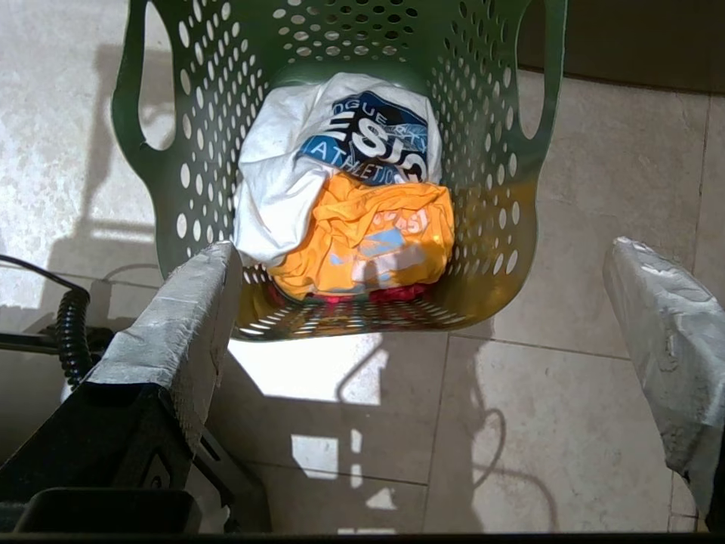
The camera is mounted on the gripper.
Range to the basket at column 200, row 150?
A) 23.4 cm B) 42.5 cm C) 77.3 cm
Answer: B)
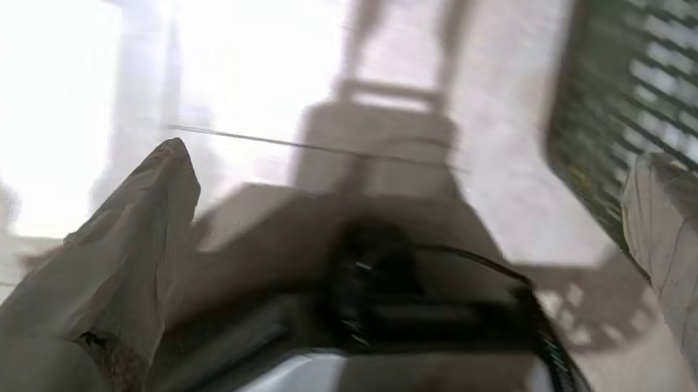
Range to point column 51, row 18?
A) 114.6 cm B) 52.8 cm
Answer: B)
